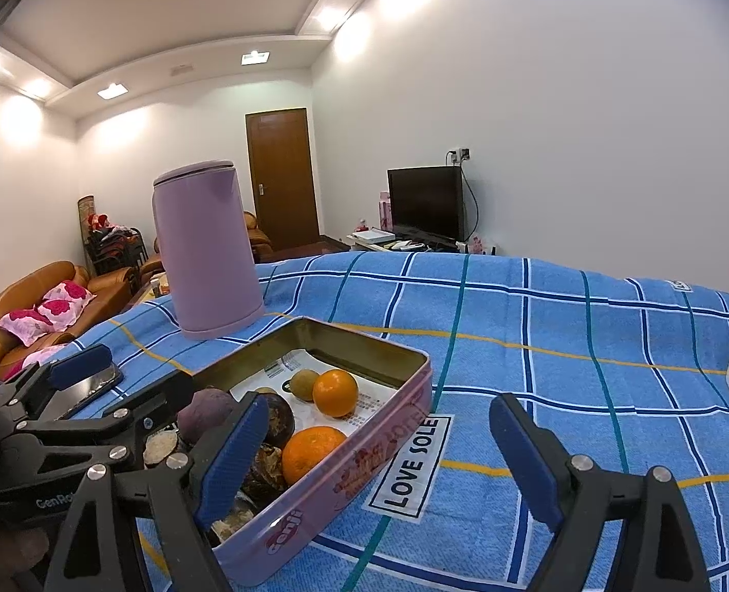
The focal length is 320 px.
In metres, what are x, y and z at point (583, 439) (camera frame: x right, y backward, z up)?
(0.158, -0.169, -0.102)

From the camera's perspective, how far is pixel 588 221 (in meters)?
1.08

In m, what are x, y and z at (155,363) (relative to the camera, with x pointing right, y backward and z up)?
(-0.262, -0.326, -0.081)

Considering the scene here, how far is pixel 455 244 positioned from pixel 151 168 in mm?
3932

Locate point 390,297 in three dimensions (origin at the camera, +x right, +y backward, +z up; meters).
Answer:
(0.031, -0.385, -0.001)

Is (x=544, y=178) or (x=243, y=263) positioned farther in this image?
(x=544, y=178)

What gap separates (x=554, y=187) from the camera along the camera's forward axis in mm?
1200

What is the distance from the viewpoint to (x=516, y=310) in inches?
12.79

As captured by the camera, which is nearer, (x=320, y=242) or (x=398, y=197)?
(x=398, y=197)

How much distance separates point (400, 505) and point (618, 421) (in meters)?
0.18

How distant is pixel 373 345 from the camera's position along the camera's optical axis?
0.853 ft

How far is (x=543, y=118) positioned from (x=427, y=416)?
150.1 centimetres

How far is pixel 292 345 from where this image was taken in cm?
30.9

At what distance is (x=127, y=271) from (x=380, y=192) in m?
2.74

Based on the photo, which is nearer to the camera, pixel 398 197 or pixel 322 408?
pixel 322 408

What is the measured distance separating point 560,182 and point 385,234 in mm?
1405

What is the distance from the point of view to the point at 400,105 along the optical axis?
6.885 feet

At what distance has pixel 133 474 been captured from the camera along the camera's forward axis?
59 millimetres

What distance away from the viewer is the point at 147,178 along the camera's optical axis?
3240mm

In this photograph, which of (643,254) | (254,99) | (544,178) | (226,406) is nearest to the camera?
(226,406)

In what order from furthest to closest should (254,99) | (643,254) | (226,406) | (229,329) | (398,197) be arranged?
(254,99) > (398,197) > (643,254) > (229,329) > (226,406)

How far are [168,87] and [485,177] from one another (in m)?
4.26

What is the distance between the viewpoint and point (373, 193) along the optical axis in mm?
2833
